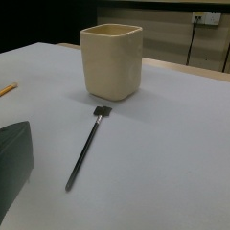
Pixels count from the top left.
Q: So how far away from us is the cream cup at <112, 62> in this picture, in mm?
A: ~312 mm
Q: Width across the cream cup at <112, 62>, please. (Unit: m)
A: ~0.098 m
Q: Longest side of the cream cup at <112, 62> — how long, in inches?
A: ~5.4 in
